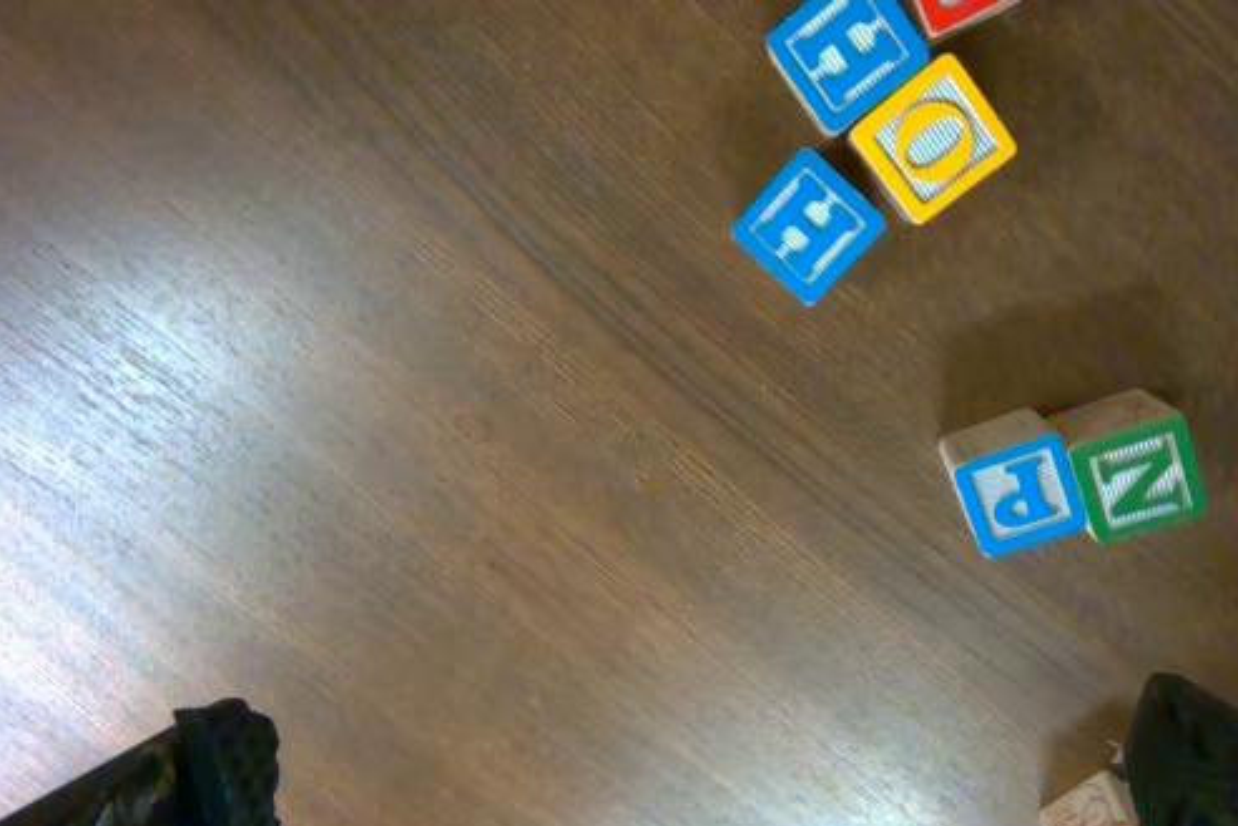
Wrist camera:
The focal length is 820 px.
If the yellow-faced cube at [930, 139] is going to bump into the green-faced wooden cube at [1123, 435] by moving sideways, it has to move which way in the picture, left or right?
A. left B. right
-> B
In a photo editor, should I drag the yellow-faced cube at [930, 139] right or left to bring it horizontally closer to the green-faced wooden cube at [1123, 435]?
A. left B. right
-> B
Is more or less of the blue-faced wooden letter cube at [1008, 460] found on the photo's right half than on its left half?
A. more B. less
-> A
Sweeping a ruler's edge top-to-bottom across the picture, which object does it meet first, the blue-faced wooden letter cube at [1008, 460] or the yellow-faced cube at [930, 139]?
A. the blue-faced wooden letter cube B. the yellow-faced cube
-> B
